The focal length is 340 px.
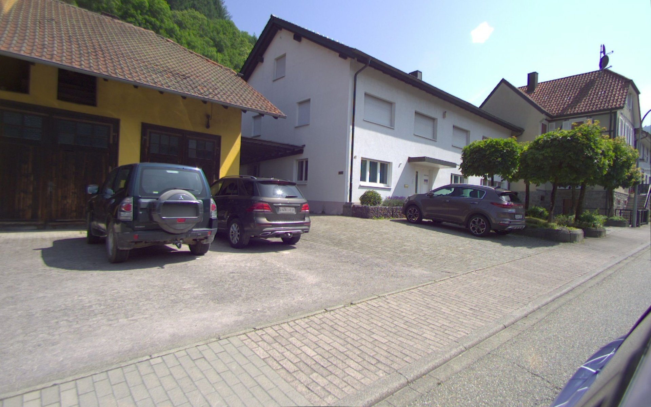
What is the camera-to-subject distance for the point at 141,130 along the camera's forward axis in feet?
37.4

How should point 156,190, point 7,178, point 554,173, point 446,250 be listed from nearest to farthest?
point 156,190
point 446,250
point 7,178
point 554,173

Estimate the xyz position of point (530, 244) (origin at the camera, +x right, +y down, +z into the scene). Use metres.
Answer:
(6.27, 1.29, 10.07)

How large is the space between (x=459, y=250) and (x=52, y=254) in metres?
9.02

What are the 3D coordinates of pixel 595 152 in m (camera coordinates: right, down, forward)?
(8.53, -1.42, 10.45)

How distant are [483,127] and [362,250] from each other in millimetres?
18505

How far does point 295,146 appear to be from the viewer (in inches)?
648

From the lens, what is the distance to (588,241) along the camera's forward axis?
1151 centimetres

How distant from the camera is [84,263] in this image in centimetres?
611

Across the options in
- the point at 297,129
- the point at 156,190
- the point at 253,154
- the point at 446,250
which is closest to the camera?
the point at 156,190

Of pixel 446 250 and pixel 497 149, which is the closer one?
pixel 446 250

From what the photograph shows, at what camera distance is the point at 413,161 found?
1763cm

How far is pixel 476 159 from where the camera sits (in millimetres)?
14330

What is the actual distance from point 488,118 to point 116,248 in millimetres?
23949

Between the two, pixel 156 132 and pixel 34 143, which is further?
pixel 156 132

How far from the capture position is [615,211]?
807 inches

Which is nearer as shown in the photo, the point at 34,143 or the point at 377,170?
the point at 34,143

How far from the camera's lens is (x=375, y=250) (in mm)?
8613

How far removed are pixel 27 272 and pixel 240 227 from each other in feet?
13.0

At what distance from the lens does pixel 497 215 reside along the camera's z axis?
34.9ft

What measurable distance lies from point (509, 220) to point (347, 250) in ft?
18.8

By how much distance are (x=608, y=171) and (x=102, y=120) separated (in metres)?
18.7

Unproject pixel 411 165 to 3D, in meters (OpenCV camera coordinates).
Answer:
(4.74, -1.71, 17.62)
